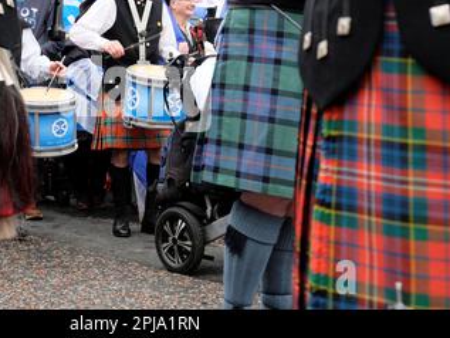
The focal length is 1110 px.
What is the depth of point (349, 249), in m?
2.96
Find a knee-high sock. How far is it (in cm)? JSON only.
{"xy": [247, 253], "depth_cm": 378.7}
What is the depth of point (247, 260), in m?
3.79
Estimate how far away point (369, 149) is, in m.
2.94
